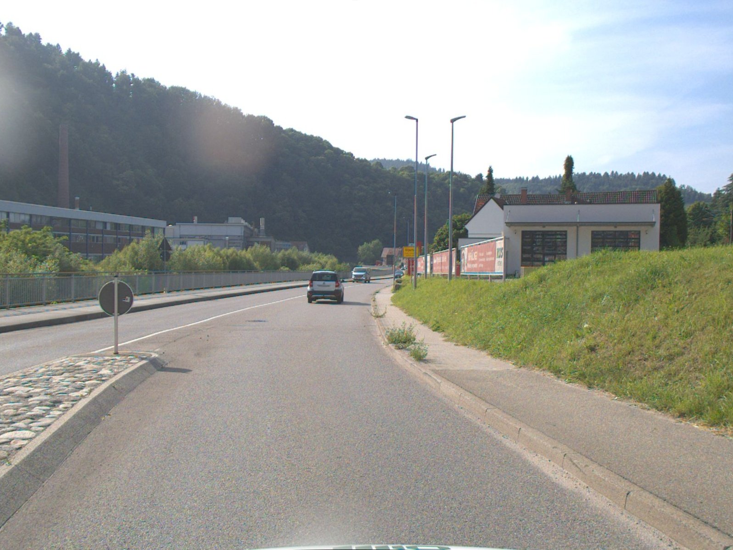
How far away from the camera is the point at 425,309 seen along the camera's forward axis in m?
24.7

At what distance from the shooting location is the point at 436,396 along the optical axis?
30.8 feet

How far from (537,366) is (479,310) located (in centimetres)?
668

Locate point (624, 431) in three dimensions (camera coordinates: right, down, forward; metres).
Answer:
(2.31, 1.33, 6.68)

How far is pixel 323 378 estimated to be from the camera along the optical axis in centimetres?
1117

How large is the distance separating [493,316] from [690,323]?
696cm

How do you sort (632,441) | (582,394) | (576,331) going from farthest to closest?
(576,331)
(582,394)
(632,441)

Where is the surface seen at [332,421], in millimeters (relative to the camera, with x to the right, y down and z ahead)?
(-355, 1478, 7848)

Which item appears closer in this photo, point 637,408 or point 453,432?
point 453,432

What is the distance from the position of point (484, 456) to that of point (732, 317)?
4.14 metres

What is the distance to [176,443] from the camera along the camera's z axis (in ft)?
22.3

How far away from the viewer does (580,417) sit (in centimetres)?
733

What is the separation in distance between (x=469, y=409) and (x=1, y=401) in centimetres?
522

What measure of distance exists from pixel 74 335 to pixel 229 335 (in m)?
4.12

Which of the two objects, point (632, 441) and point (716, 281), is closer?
point (632, 441)

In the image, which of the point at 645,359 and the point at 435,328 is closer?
the point at 645,359

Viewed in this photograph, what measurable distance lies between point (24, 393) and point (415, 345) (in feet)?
26.3

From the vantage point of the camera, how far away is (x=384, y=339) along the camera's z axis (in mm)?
17994

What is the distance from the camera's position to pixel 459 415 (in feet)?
26.6

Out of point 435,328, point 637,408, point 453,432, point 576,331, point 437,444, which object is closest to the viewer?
point 437,444

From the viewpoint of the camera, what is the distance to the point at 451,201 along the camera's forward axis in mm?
28673

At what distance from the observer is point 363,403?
8.99 metres

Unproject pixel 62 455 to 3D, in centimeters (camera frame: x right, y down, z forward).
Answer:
(-254, 144, 614)
